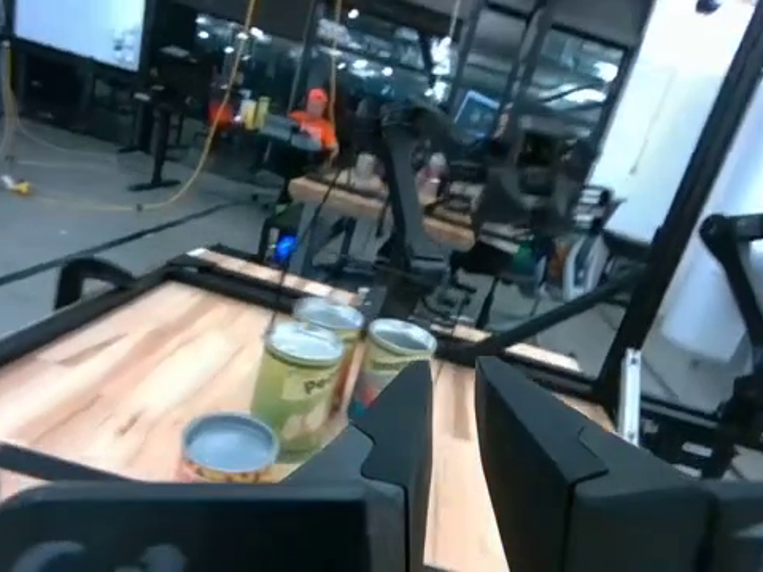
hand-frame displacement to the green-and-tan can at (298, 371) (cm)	left by 9.3 / down by 13.9 / forward by 25.8
